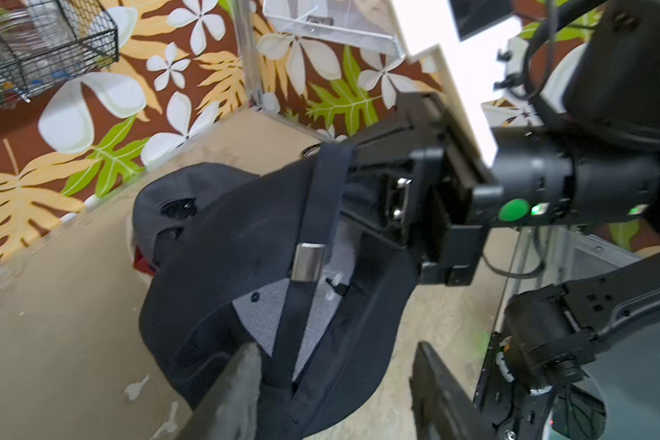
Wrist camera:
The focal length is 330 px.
[request] what's the side-to-side gap from the fingers to the dark strap at (323, 201)
In centimetres, please. Digits only. Count left as positive.
[reply] 0.8
[request] How far forward, along the gripper's axis, is the dark strap at (323, 201) from the tips of the jaws (centimetres)? Digits only.
[reply] 8.6
